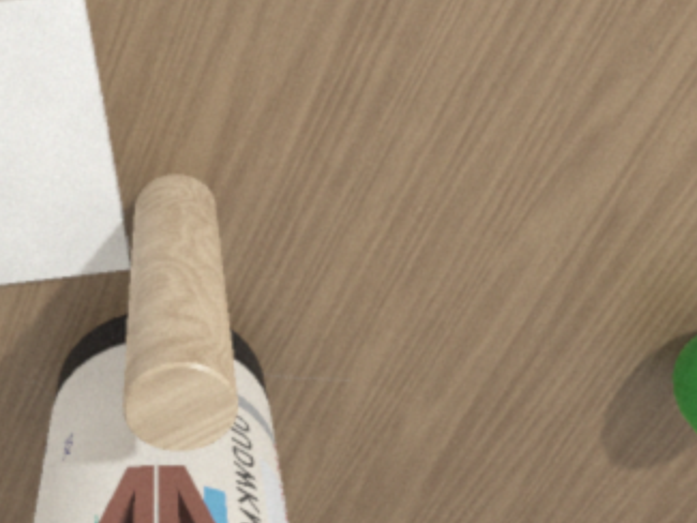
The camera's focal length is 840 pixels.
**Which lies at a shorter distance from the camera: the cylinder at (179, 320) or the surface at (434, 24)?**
The cylinder at (179, 320)

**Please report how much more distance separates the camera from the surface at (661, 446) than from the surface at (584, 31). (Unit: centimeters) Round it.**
9 cm

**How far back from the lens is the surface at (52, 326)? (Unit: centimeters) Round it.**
25 cm

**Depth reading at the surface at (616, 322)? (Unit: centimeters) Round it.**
29 cm

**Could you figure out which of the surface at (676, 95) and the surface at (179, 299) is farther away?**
The surface at (676, 95)

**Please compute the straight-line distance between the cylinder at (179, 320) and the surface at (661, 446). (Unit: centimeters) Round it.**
21 cm

